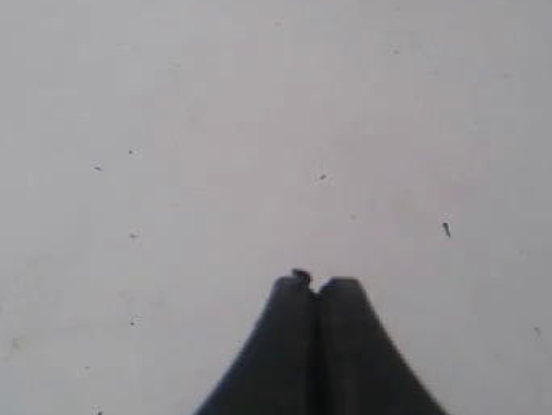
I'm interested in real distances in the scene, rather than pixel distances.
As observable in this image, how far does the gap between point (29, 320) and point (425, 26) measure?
0.273 m

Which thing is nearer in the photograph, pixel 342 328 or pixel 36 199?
pixel 342 328

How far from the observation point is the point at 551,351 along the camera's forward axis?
12.12 inches

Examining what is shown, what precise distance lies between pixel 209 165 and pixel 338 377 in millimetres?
265

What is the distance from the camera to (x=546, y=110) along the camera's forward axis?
0.409 m

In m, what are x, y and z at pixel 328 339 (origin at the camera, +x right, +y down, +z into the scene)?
(0.006, 0.016, 0.097)

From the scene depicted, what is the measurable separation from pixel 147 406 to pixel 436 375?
0.102 meters

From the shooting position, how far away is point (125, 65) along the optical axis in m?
0.387

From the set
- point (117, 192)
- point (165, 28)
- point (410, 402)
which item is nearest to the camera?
point (410, 402)

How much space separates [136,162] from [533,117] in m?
0.203

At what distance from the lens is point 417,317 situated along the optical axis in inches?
12.18

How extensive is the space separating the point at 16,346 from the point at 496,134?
0.239 metres

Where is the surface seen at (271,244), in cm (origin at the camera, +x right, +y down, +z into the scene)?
(-0.2, 1.5, 32.4)

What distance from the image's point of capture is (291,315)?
0.341 feet

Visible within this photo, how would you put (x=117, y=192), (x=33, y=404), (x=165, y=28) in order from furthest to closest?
(x=165, y=28) → (x=117, y=192) → (x=33, y=404)

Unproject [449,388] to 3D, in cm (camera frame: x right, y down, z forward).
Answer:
(6.2, 6.4, 29.1)

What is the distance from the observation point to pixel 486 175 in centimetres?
36.9

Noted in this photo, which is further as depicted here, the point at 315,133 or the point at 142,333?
the point at 315,133

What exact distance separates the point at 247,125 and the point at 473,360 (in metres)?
0.147

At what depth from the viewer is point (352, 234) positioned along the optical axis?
33.3 cm

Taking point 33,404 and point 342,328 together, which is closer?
point 342,328

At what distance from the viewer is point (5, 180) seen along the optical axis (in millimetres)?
329

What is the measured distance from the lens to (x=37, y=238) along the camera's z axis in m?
0.312
